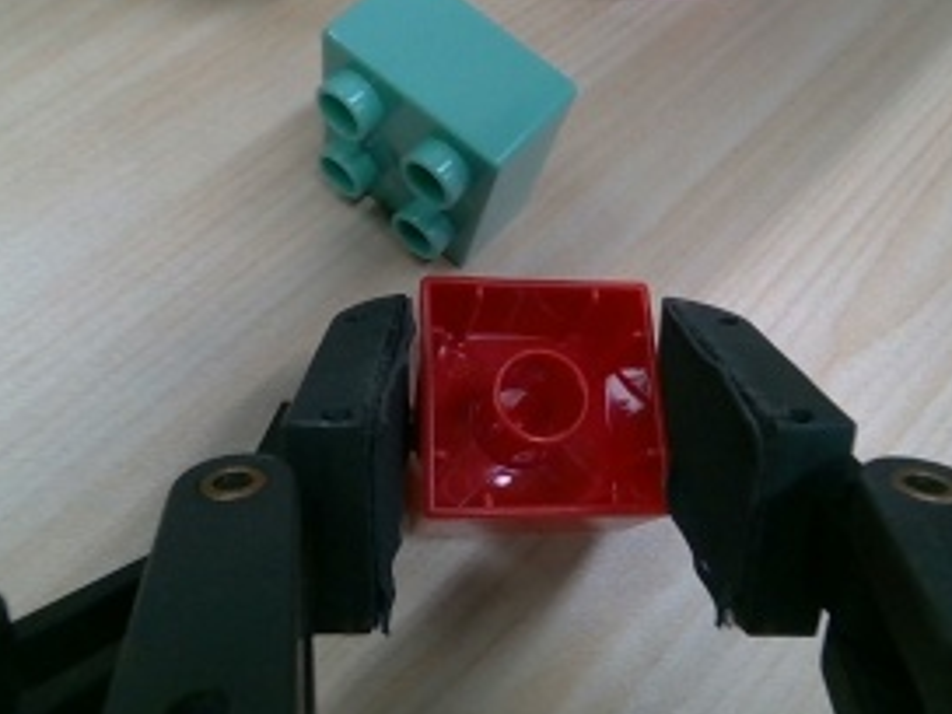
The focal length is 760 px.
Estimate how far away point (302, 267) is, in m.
0.124
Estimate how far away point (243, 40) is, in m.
0.138
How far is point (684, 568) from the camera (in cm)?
11.6
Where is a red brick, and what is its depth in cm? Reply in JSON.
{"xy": [537, 407], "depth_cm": 9.0}
